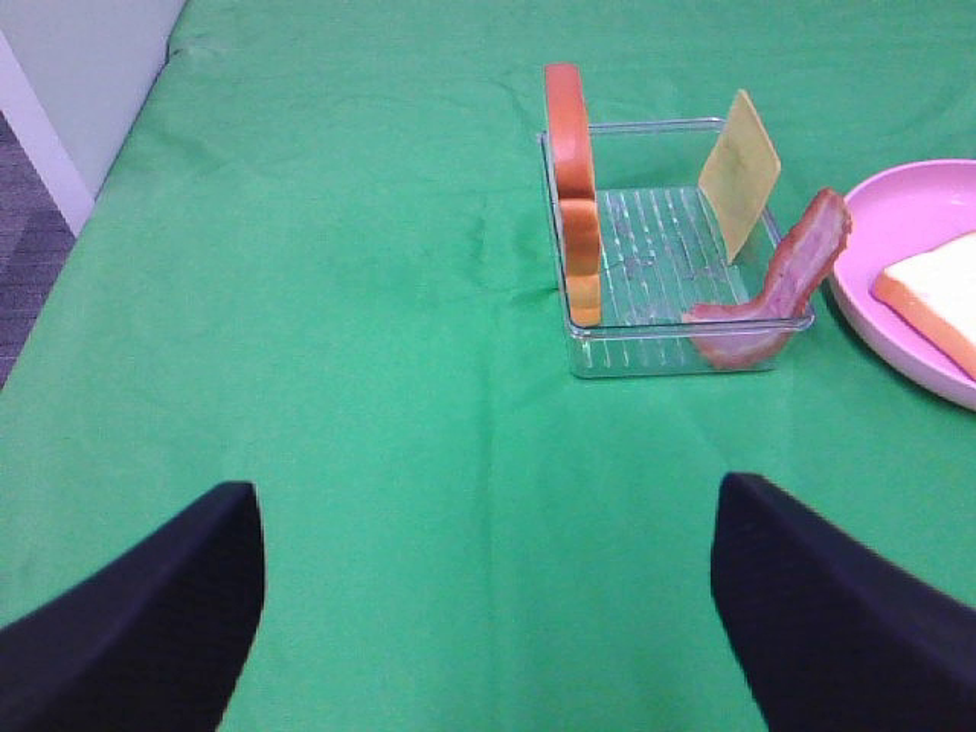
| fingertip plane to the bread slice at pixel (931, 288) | 31.9 cm |
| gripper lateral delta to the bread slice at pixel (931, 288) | Right by 26.5 cm |
